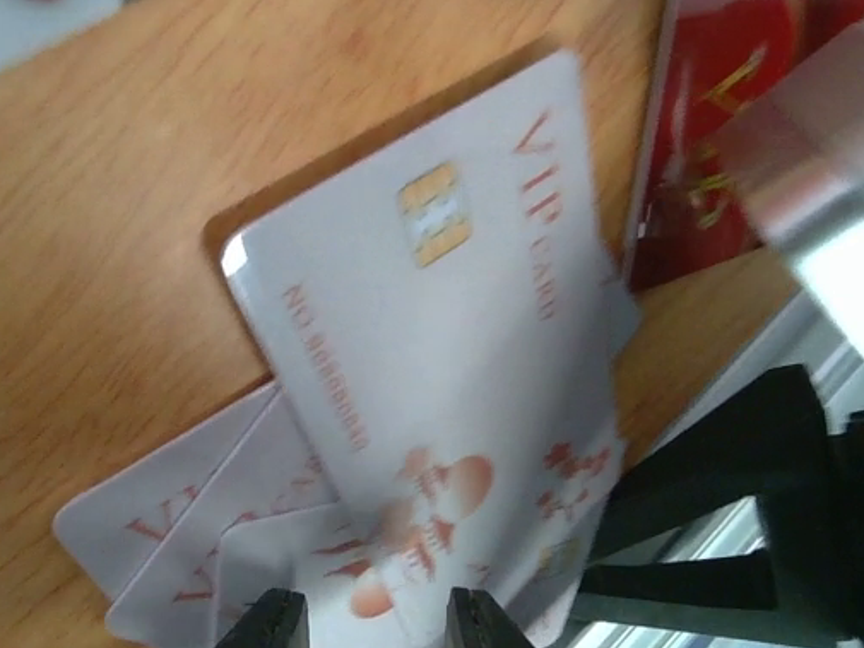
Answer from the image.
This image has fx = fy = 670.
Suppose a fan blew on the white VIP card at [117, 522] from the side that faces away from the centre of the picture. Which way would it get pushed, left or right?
Right.
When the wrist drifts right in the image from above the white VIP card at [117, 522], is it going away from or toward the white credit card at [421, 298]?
Toward.
